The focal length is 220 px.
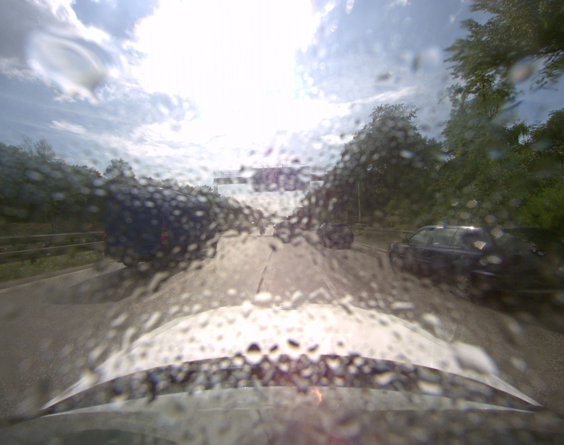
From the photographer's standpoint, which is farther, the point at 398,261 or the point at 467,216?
the point at 467,216

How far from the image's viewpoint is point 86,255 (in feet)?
31.1

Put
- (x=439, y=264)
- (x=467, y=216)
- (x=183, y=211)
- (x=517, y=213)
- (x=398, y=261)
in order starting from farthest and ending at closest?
(x=467, y=216) > (x=517, y=213) > (x=183, y=211) > (x=398, y=261) > (x=439, y=264)

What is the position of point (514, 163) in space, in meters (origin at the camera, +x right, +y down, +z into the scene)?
(16.50, -4.15, 15.79)

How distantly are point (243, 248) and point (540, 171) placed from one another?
58.4 feet

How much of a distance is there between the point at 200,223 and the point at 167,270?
3.12 metres

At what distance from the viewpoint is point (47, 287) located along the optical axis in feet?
17.5

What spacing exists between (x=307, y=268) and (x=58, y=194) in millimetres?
55800

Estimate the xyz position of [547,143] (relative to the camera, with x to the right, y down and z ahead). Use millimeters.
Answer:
(16346, -4824, 13707)

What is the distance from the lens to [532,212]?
10568 millimetres

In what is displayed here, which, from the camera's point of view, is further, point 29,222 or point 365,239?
point 29,222

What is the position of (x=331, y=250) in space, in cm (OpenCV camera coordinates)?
(260, 143, 1187)

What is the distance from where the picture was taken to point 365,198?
37.4 metres

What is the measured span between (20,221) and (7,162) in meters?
12.8

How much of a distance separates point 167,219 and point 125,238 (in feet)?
3.96

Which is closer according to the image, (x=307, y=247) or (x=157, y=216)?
(x=157, y=216)

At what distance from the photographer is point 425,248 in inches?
208

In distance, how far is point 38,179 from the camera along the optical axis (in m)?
42.1

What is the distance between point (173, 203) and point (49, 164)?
177 feet

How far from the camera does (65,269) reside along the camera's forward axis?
299 inches

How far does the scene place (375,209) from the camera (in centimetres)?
3211

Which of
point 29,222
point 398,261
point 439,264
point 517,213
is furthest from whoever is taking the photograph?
point 29,222

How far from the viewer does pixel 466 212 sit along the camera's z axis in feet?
49.4
